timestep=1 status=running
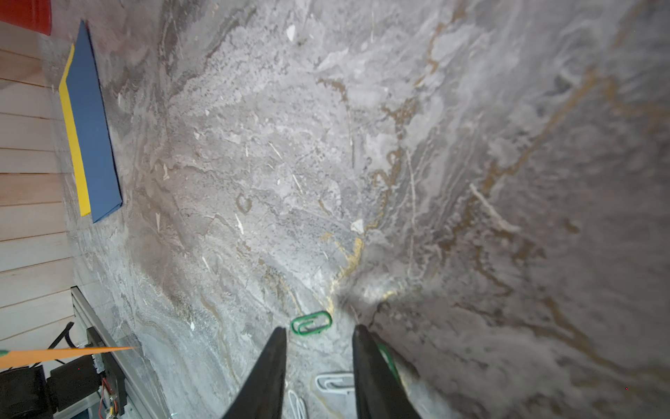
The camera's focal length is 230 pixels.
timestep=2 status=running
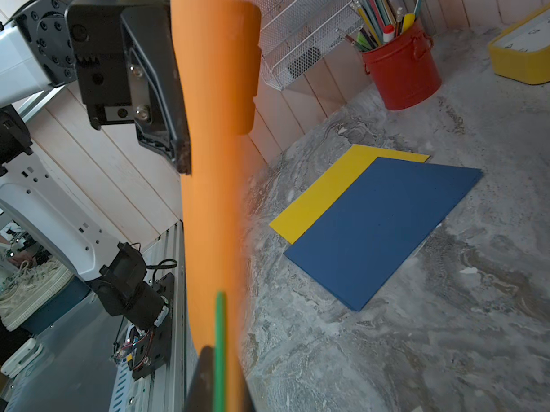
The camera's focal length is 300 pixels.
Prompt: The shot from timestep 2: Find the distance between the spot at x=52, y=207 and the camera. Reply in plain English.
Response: The z-distance from the camera to the spot at x=52, y=207 is 37.1 cm.

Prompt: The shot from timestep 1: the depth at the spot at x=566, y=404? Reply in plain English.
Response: The z-distance from the camera to the spot at x=566, y=404 is 6.6 cm.

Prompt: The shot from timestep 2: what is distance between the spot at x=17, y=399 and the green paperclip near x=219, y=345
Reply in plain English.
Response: Measured point to point, the spot at x=17, y=399 and the green paperclip near x=219, y=345 are 87.3 cm apart.

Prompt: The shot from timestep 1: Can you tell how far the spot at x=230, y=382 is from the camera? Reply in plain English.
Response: Relative to the camera, the spot at x=230, y=382 sits at a depth of 17.6 cm.

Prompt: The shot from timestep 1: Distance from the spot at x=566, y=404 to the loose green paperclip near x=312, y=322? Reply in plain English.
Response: The vector from the loose green paperclip near x=312, y=322 to the spot at x=566, y=404 has a length of 9.1 cm.

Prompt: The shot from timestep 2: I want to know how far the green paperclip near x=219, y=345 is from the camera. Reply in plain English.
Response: The green paperclip near x=219, y=345 appears at a camera distance of 8.1 cm.

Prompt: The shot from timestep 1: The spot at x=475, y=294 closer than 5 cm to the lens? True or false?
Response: False

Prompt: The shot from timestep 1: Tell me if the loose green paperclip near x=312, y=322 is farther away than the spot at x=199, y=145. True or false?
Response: False

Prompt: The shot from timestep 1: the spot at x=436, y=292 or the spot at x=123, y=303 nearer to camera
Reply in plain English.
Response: Comparing the spot at x=436, y=292 and the spot at x=123, y=303, the smaller distance from the camera belongs to the spot at x=436, y=292.

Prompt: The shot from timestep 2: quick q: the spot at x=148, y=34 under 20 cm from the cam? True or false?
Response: True

